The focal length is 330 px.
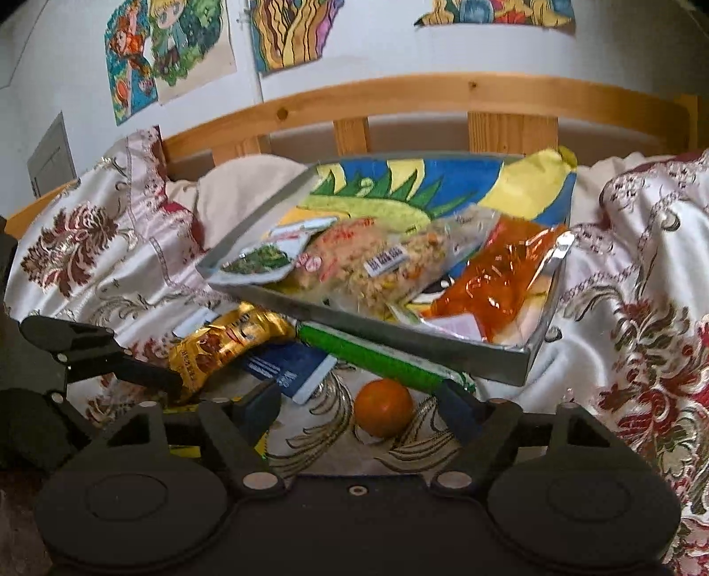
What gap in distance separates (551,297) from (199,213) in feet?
1.533

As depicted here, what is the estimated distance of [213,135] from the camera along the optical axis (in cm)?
49.4

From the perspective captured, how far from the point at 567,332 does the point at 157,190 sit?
2.051 ft

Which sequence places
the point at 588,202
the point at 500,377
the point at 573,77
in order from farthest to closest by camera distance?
the point at 573,77 → the point at 588,202 → the point at 500,377

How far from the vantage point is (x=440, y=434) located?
0.529 feet

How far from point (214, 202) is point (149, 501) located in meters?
0.493

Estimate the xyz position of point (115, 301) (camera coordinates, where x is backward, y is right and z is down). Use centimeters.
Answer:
(-32.5, -29.6, -0.6)

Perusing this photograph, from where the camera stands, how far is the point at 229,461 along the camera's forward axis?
0.199ft

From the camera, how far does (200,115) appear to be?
544mm

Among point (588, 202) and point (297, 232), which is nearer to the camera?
point (588, 202)

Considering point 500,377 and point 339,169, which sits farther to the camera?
point 339,169

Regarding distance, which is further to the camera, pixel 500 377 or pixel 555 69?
pixel 555 69

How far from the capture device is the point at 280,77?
452 mm

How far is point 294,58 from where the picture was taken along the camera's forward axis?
16.70 inches

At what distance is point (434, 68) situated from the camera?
37.0cm

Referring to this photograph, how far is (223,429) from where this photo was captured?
7.5cm

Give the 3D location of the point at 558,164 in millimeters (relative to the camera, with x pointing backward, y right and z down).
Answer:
(-260, 195, -139)

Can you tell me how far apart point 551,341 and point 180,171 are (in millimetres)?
693

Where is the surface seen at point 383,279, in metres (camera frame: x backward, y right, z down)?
(-0.224, 0.017, -0.019)

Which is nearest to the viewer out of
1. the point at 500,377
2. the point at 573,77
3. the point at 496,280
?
the point at 500,377

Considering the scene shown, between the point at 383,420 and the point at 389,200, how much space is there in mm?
268

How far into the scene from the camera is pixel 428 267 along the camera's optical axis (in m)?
0.234

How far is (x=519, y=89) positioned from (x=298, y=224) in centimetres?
32.1
